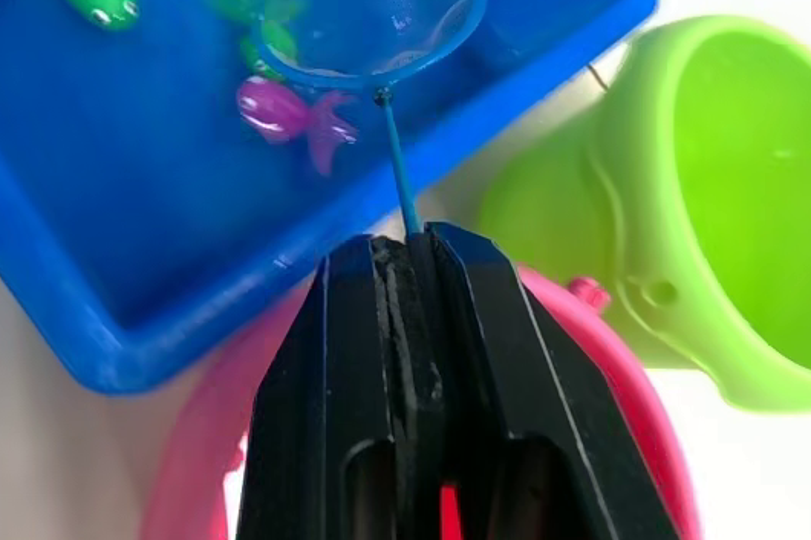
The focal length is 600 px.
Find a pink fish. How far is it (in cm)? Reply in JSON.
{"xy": [268, 104], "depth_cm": 19.0}
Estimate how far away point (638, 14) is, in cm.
19.2
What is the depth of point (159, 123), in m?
0.180
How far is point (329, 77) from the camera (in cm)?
17.1
